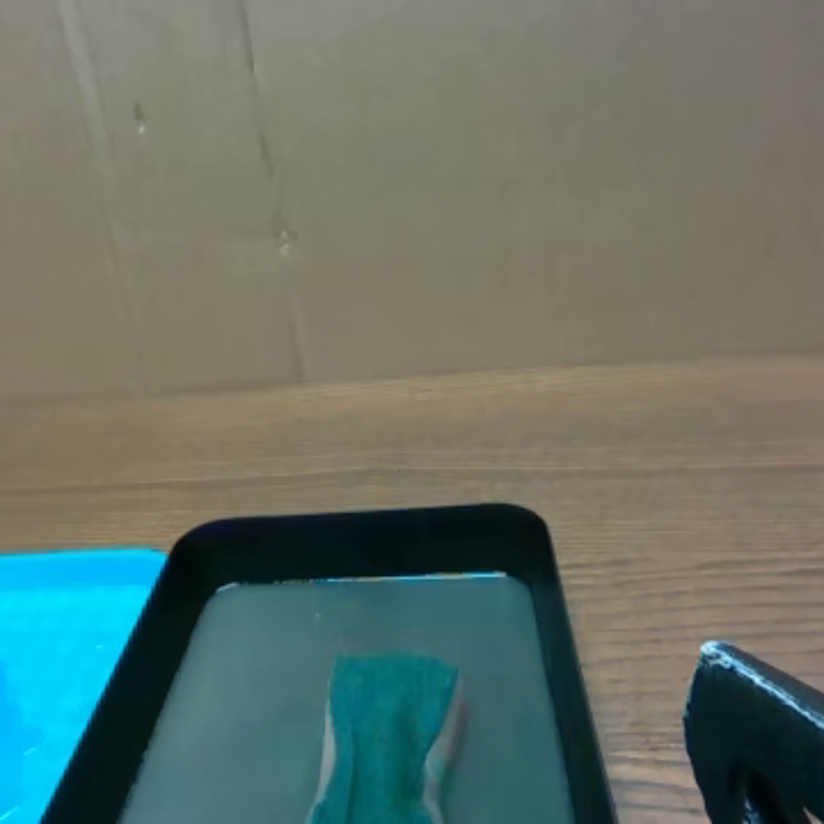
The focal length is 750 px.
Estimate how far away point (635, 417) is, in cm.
52.0
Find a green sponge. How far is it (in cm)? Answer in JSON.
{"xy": [385, 719], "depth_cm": 27.9}
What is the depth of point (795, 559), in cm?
36.7
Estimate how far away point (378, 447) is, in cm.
53.5
